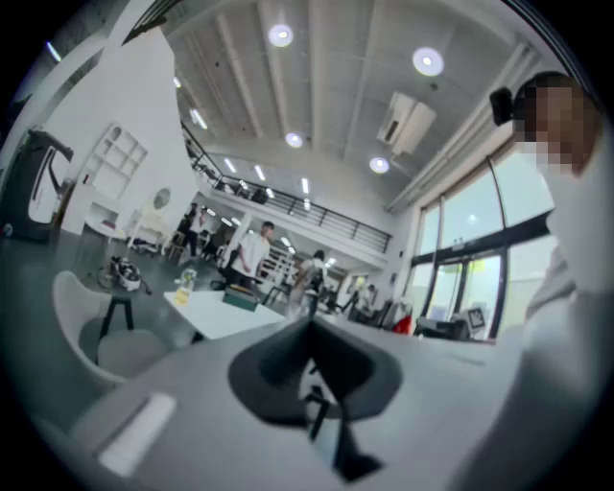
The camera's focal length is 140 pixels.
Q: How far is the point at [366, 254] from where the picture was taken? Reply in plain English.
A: The range from the camera to the point at [366, 254] is 4.54 m.
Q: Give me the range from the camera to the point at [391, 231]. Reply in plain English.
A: Along the camera's viewing axis, the point at [391, 231] is 4.90 m out.
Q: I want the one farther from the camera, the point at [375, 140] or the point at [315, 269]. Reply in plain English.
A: Between the point at [375, 140] and the point at [315, 269], the greater distance from the camera belongs to the point at [375, 140].
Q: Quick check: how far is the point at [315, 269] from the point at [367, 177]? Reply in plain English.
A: distance from the point at [315, 269] to the point at [367, 177] is roughly 4.91 m
